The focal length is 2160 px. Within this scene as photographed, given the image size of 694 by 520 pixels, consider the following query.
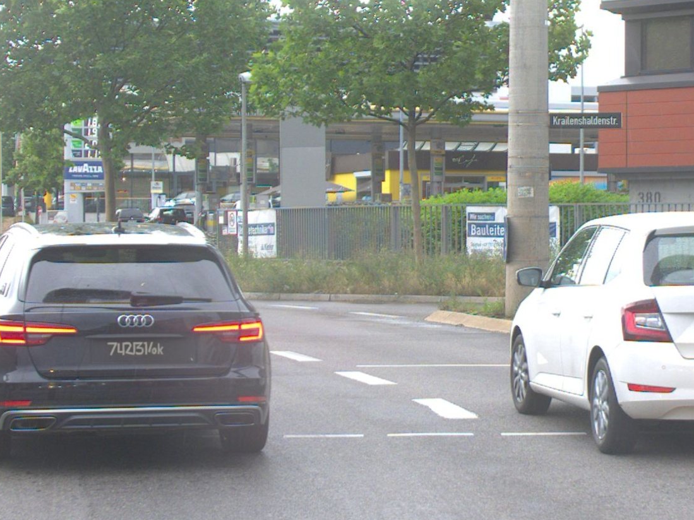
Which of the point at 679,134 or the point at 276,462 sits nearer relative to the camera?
the point at 276,462

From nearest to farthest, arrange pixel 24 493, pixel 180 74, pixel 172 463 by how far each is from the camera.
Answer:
pixel 24 493
pixel 172 463
pixel 180 74

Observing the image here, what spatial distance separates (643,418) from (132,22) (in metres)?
31.7

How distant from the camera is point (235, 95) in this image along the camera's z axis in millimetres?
45555

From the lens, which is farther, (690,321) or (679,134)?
(679,134)

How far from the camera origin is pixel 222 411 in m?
12.0

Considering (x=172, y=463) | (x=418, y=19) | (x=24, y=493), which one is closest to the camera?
(x=24, y=493)

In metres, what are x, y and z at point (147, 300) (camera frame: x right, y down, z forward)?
(-1.09, 0.22, 11.84)

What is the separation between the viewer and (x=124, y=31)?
4435cm

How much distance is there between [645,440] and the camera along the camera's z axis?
40.5 ft

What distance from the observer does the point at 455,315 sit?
29.0m

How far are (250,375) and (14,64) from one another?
35043mm

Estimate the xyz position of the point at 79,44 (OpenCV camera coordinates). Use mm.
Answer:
(-5347, -4285, 43349)

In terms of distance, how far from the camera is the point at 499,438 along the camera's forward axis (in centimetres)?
1423

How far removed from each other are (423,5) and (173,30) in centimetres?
1052

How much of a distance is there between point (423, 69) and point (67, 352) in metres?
25.5

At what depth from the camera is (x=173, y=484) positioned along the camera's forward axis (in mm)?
11822

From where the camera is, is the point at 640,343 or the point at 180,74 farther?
the point at 180,74

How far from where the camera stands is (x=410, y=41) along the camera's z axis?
3566 cm

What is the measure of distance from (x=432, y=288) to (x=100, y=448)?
24315 millimetres

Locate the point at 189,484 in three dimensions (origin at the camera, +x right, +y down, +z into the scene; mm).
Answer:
(-865, 1232, 11952)

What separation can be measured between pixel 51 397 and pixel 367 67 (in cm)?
2619

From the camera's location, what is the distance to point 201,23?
4473 cm
